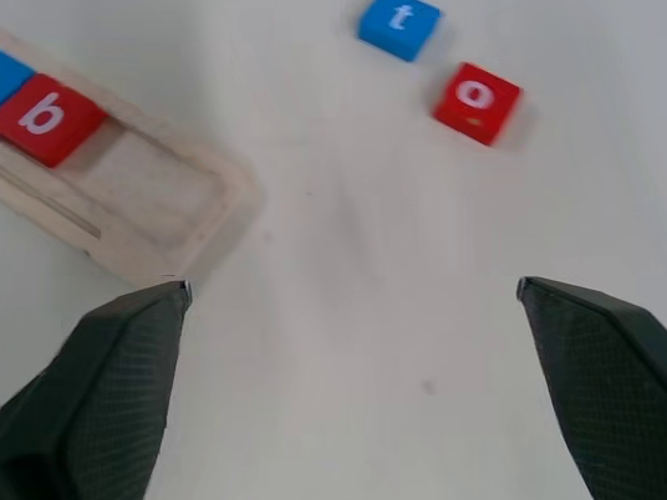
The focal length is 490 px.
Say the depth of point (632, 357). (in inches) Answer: 3 inches
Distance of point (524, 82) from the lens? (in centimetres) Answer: 24 centimetres
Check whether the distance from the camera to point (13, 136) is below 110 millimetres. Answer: nope
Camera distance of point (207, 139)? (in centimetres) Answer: 21 centimetres
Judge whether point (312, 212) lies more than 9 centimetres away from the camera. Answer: yep
